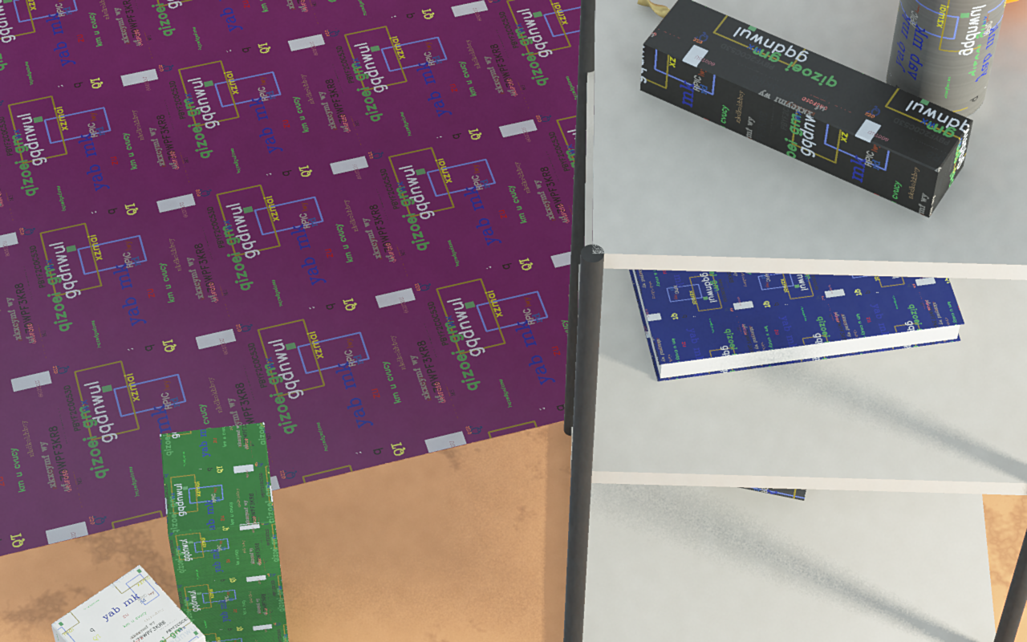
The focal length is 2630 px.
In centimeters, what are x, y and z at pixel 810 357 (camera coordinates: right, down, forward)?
(17.3, 2.1, 153.6)

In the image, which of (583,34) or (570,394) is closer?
(583,34)

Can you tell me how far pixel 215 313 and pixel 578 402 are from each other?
60.42 inches

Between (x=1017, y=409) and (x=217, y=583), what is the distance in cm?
55.8

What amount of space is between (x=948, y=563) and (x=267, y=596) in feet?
1.494

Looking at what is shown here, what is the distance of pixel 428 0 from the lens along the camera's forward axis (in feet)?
10.557

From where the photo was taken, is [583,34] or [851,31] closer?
[851,31]

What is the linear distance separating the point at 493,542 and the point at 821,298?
469mm

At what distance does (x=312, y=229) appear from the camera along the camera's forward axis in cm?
299.2

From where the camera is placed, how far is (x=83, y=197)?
9.904ft

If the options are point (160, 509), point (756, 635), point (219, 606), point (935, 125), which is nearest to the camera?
point (935, 125)

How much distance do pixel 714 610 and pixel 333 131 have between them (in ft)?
4.991

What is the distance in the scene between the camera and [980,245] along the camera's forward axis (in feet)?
4.396

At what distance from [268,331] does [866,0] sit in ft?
5.048

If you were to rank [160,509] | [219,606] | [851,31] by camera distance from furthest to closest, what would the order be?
[160,509]
[219,606]
[851,31]

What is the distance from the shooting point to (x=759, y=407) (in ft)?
4.973

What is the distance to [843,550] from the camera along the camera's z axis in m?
1.686

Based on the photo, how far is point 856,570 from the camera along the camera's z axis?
5.500ft

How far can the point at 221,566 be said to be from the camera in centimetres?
174.2

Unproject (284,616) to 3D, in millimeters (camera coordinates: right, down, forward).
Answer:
(-157, 202, 1802)

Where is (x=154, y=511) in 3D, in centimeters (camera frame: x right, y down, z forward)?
(-37.5, 19.9, 275.5)

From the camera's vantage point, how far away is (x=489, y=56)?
316.1 centimetres

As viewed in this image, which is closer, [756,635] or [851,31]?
[851,31]
